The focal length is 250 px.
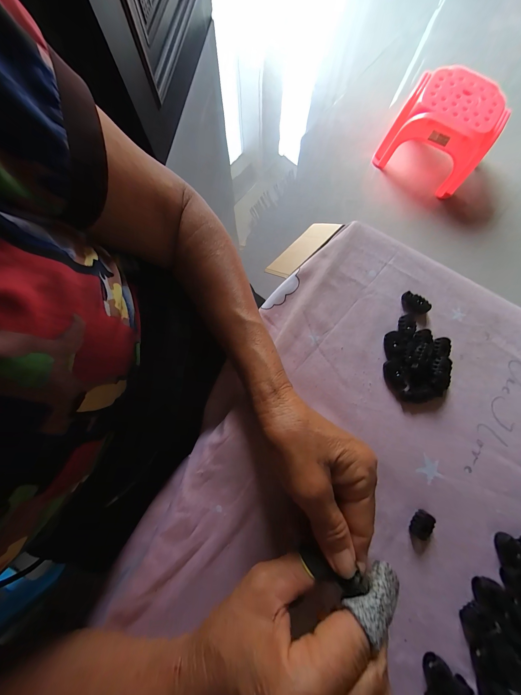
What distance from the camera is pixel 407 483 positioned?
222 mm

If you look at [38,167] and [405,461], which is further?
[405,461]

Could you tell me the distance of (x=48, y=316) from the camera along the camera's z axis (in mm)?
129

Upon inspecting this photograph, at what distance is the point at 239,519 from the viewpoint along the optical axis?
21.7cm

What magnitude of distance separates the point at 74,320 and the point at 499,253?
142.1 cm

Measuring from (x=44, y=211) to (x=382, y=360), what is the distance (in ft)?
0.921

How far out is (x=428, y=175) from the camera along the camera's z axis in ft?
3.457

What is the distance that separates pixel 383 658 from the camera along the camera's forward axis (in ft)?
0.451

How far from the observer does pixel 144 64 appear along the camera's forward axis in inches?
25.01

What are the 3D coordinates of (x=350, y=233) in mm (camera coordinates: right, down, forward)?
(100, -127, 272)

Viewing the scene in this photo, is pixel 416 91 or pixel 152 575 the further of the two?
pixel 416 91

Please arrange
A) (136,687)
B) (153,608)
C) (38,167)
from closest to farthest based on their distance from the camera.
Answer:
(38,167) → (136,687) → (153,608)

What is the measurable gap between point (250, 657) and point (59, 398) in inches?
6.93

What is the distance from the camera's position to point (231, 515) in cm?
21.7

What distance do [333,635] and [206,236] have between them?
29.0cm

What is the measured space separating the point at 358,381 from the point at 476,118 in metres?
1.006

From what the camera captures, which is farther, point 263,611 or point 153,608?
point 153,608

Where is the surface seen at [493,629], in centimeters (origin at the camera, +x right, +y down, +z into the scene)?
(18.6, 22.4, 19.7)

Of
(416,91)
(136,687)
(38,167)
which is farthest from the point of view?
(416,91)

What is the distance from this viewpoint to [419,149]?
974 millimetres

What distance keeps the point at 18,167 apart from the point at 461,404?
366 millimetres

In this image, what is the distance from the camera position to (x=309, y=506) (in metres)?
0.159

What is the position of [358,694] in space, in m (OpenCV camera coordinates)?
(0.050, 0.177, 0.127)
